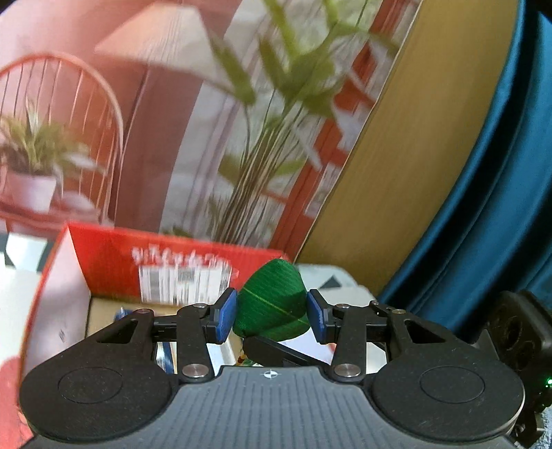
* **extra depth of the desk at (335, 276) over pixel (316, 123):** 0.116m
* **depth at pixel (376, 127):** 0.585m
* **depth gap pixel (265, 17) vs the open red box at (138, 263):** 0.060m
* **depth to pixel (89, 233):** 0.258m
